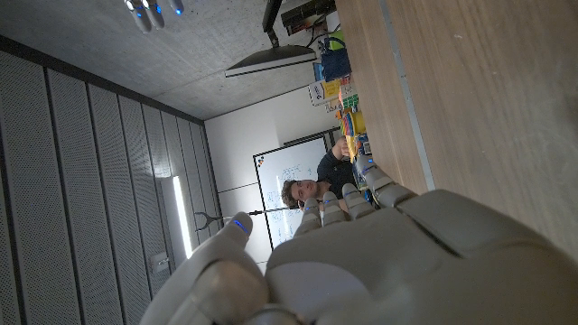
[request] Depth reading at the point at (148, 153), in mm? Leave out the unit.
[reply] 1674
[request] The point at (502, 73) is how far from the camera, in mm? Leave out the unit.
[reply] 122
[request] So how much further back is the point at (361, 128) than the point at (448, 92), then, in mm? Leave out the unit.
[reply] 516
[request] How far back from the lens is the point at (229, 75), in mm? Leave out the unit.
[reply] 810
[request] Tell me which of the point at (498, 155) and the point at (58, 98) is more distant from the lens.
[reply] point at (58, 98)
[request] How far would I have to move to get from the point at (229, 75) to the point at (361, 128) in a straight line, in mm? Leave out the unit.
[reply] 552
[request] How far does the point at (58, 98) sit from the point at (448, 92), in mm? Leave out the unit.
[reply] 1830
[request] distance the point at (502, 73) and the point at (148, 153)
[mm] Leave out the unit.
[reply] 2034
